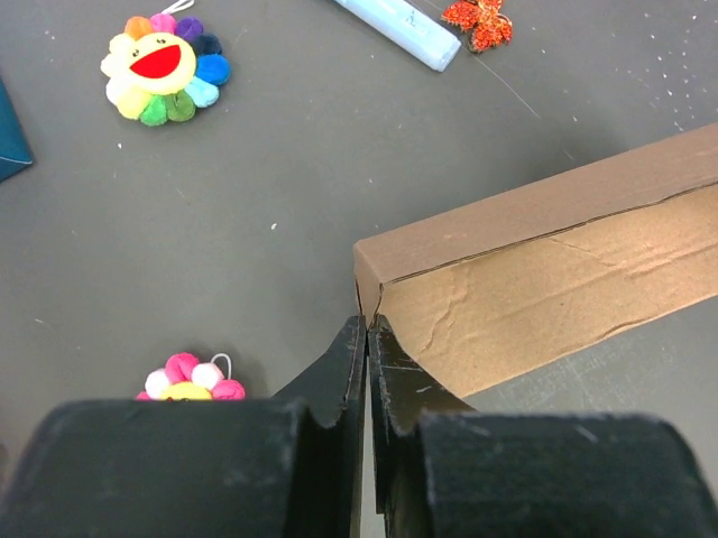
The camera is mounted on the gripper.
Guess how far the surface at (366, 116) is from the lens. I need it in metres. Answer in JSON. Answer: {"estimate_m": 0.267}
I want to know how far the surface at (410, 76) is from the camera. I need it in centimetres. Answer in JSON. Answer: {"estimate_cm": 27.0}
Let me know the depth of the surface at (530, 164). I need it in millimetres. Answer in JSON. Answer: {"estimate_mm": 265}
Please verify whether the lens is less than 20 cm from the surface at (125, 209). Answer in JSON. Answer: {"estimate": false}
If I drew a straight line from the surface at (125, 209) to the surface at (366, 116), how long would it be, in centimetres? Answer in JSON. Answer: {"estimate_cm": 15.4}
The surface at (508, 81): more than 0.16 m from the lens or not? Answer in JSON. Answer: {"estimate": true}
